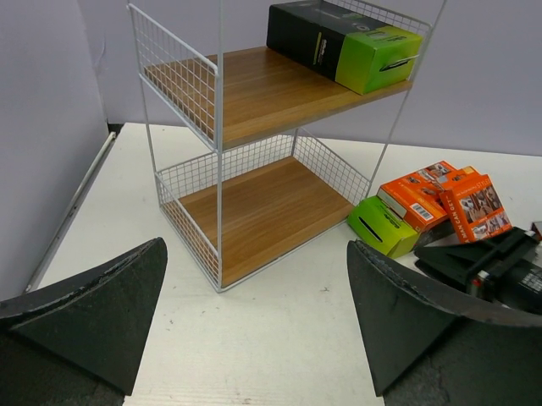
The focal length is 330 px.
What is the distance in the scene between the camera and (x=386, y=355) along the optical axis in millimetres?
101

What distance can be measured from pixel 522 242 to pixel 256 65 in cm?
38.9

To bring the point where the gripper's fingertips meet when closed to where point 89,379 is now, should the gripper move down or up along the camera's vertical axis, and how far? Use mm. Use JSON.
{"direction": "down", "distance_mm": 28}

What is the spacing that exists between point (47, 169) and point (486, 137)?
3.032ft

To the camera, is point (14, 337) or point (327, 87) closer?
point (14, 337)

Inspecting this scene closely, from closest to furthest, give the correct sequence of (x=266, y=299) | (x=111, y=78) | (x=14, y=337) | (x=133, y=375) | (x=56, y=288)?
(x=14, y=337), (x=56, y=288), (x=133, y=375), (x=266, y=299), (x=111, y=78)

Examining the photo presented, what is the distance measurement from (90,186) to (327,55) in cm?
47.5

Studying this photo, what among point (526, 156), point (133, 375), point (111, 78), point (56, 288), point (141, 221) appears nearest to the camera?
point (56, 288)

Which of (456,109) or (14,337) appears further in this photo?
(456,109)

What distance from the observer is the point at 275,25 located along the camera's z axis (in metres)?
0.455

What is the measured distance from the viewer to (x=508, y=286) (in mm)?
365

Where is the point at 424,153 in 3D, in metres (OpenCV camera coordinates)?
(0.368, -0.126, 0.783)

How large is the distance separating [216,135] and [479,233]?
0.434 meters

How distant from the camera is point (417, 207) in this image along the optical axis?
1.715 ft

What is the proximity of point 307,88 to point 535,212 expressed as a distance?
1.926ft

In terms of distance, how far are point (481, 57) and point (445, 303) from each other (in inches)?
30.26

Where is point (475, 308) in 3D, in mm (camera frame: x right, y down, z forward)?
(46, 23, 74)

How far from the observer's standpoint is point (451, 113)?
2.456 feet

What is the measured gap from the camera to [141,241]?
0.518 m

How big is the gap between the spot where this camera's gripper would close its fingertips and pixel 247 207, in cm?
42.9

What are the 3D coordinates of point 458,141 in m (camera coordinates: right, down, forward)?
(0.460, -0.158, 0.802)

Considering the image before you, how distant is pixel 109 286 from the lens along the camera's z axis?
0.316ft

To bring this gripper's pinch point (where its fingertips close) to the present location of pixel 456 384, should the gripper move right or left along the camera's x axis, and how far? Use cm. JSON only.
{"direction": "right", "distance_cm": 4.2}

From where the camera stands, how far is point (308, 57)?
431 mm

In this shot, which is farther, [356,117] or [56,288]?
[356,117]

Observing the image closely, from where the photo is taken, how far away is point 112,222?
1.763 ft

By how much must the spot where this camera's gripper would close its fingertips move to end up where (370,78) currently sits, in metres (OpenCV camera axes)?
(0.122, -0.166, 0.233)
